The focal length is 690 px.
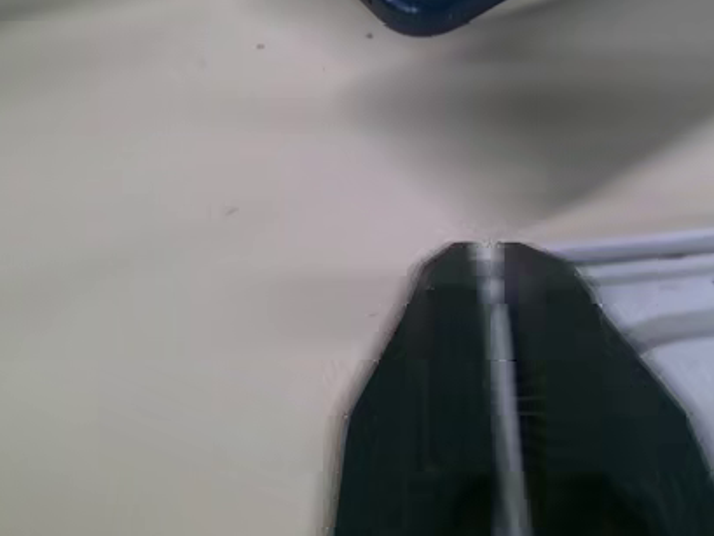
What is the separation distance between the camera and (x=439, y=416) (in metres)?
0.07

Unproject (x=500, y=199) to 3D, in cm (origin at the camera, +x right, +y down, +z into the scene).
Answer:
(4.2, -2.0, 19.6)

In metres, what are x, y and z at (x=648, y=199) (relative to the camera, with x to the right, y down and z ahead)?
(0.086, -0.020, 0.194)

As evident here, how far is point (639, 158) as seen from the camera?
0.672 feet

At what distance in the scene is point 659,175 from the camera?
200 mm

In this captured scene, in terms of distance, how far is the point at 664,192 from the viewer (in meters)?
0.20

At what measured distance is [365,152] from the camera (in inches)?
8.25

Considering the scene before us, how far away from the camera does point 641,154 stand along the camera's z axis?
0.674 ft

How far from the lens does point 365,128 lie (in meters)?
0.21

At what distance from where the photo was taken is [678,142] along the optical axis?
0.21m

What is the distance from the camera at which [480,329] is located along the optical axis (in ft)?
0.24

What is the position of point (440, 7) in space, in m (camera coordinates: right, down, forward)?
(0.017, -0.052, 0.135)
